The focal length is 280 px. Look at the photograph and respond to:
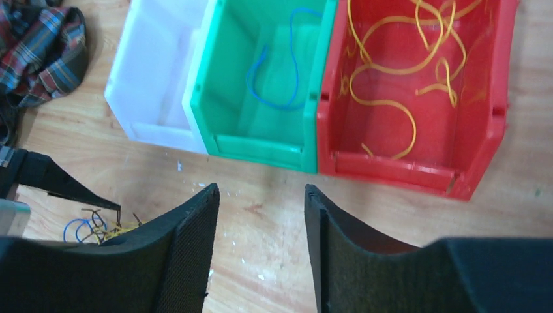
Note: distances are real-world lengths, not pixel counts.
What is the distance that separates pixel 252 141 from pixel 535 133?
24.1cm

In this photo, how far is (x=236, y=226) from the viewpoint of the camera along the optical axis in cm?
31.0

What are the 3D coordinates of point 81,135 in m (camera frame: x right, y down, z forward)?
(-0.298, -0.030, 0.430)

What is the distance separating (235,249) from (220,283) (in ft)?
0.135

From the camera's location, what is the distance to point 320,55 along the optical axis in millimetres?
227

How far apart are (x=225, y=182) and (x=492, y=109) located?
25.3cm

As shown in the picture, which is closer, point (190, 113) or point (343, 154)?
point (343, 154)

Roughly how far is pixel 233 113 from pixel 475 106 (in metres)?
0.222

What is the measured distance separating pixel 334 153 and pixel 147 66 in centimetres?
25.6

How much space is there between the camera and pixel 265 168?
0.311 meters

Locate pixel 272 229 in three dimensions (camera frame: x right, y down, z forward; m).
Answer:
(-0.001, 0.078, 0.295)

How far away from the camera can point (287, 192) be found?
297 millimetres

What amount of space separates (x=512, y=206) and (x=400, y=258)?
0.854ft

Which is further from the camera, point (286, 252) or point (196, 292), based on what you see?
point (286, 252)

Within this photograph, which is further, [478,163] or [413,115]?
[413,115]

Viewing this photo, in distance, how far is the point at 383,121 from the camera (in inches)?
10.72

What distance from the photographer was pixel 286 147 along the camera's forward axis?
0.846 ft

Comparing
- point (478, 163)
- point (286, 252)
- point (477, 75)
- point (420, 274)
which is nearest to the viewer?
point (420, 274)

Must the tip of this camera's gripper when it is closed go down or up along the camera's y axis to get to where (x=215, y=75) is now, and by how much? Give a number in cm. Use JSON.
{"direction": "up", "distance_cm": 9.8}

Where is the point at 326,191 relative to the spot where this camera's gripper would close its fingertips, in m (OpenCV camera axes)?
(0.059, 0.017, 0.134)

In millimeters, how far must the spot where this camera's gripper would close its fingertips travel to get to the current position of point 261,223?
161

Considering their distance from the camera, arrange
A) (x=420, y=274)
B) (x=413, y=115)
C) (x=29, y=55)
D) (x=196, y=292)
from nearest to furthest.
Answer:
(x=420, y=274), (x=196, y=292), (x=413, y=115), (x=29, y=55)

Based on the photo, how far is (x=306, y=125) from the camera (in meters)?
0.227

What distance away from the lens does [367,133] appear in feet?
0.903

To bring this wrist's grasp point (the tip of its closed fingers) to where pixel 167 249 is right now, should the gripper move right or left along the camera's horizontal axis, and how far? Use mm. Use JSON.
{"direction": "left", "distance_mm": 19}

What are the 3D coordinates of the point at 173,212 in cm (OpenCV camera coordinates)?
(-3.7, 2.1, 10.3)

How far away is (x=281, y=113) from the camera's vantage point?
0.313 meters
